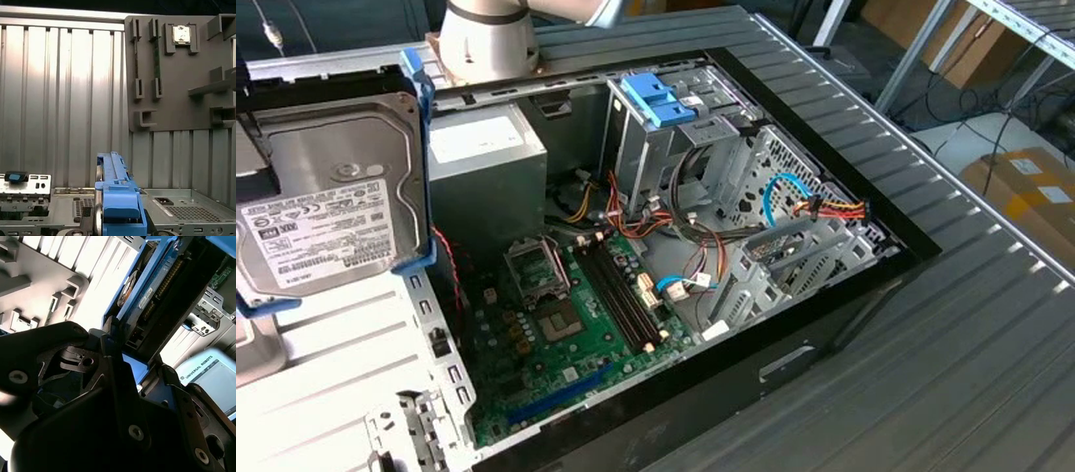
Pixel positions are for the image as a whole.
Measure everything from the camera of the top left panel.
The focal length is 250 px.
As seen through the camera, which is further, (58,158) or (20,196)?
(58,158)

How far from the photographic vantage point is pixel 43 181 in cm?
31.1

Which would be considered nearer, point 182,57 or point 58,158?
point 58,158

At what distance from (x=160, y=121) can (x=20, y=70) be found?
0.897ft

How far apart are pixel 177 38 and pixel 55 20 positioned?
0.747 feet

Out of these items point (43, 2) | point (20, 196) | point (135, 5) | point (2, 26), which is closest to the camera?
point (20, 196)

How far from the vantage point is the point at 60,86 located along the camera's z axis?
44.1cm

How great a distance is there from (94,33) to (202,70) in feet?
0.709

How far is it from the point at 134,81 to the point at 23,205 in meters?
0.275

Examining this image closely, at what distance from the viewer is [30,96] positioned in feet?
1.413

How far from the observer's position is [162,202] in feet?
1.361

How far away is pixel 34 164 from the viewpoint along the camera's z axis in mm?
429

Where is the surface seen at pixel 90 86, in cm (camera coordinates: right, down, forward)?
(-5.0, -5.9, 45.2)

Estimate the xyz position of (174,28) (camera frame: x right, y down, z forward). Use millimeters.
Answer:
(103, -165, 464)

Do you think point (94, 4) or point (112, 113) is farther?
point (94, 4)

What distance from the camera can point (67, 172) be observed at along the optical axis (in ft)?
1.441

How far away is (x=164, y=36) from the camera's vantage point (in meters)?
0.467

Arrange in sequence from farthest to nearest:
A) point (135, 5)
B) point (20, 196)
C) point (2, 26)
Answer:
point (135, 5) → point (2, 26) → point (20, 196)

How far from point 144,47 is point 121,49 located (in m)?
0.042

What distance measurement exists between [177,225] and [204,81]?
29.1cm

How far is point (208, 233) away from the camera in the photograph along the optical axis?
0.301 meters

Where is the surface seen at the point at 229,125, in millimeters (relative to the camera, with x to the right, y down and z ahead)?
(214, 15, 494)

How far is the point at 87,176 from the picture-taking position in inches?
17.56
